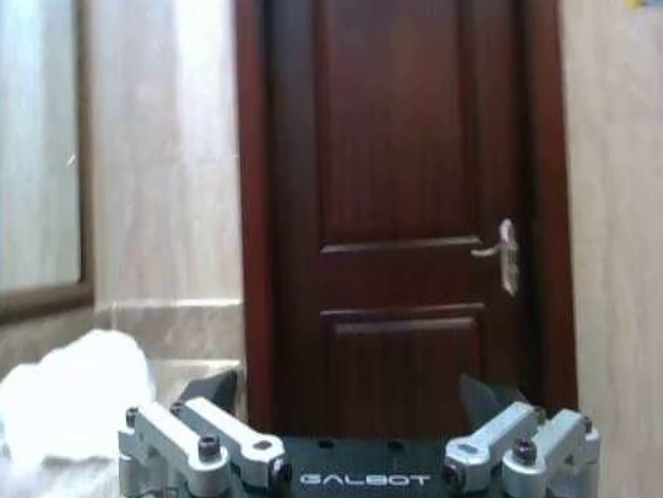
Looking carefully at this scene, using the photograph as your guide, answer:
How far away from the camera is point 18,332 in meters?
0.937

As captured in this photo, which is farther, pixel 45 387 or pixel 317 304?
pixel 317 304

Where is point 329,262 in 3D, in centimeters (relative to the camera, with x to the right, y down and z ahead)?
(-0.6, 2.8, 130.8)

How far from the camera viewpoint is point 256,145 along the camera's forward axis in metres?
1.209

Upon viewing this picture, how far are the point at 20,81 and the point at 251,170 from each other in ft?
2.311

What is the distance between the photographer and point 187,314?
123.7 centimetres

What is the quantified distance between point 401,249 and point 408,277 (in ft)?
0.194

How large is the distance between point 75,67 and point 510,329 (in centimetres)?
121.7

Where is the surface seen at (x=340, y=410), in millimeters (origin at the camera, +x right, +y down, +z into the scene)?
(26, 334, 1314)

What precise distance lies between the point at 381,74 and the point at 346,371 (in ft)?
2.033

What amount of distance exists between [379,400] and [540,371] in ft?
1.356

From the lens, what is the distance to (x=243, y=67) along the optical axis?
1211 millimetres

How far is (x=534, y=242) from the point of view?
3.894 feet

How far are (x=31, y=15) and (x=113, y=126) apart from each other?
34.8cm

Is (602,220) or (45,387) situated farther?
(602,220)

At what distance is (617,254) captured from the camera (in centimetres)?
112.8

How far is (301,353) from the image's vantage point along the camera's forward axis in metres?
1.320

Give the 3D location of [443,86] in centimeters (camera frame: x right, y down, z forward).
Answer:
(30.3, -33.0, 126.5)

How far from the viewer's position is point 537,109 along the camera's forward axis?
1139 millimetres

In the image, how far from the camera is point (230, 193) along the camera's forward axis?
1.241 meters
